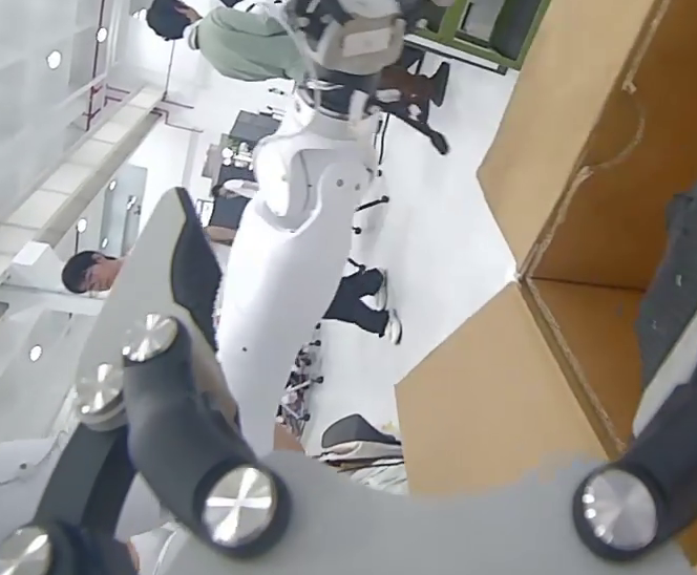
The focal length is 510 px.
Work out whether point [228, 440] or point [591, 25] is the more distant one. point [591, 25]
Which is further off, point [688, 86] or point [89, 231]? point [89, 231]
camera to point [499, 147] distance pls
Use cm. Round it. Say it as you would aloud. thirty-five centimetres
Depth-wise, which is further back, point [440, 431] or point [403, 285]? point [403, 285]
